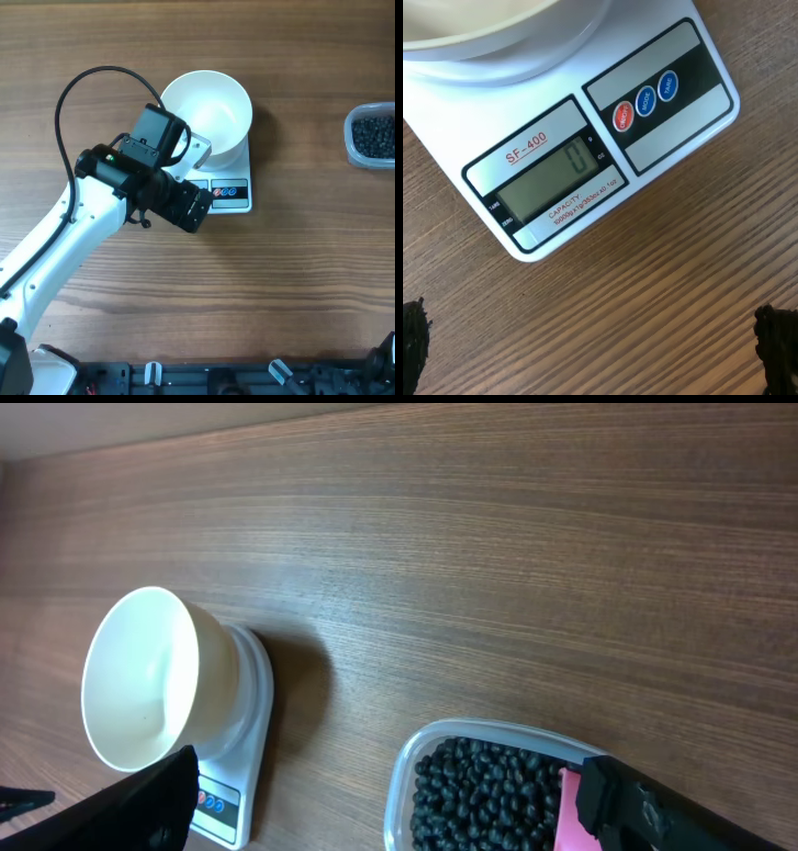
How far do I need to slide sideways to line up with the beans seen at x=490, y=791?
Right by 6.1 centimeters.

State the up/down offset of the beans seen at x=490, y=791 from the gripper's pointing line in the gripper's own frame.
Down by 13.4 centimeters.

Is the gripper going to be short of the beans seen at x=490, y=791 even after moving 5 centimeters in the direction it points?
Yep.

